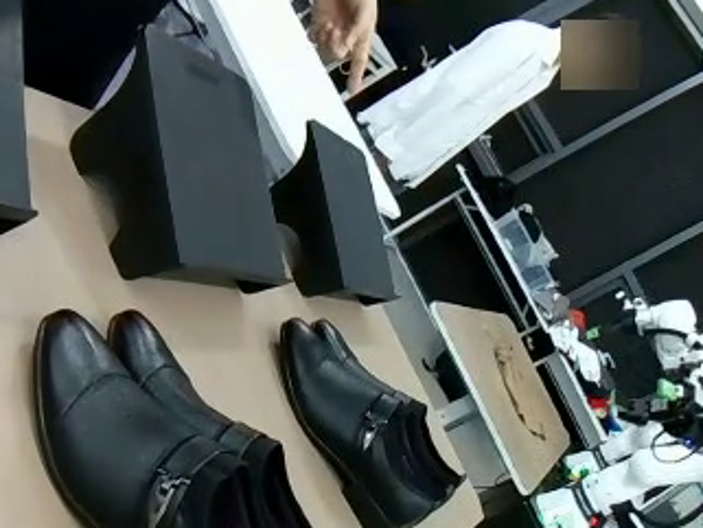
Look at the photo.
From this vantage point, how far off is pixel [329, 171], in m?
About 1.10 m.
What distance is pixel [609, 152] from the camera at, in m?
About 4.90 m.
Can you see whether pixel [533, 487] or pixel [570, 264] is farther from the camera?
Pixel [570, 264].
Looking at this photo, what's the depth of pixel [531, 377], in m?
About 2.84 m.
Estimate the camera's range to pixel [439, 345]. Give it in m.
About 2.22 m.
